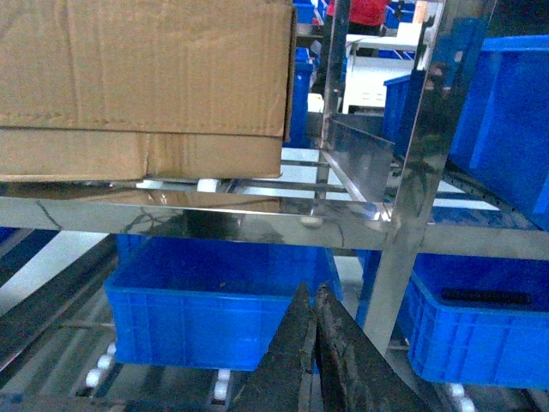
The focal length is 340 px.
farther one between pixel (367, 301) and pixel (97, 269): pixel (97, 269)
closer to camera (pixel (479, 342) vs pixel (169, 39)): pixel (169, 39)
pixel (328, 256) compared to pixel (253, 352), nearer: pixel (253, 352)
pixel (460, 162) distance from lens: 19.4 inches
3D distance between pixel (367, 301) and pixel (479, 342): 13.5 inches
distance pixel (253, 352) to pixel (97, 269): 22.8 inches
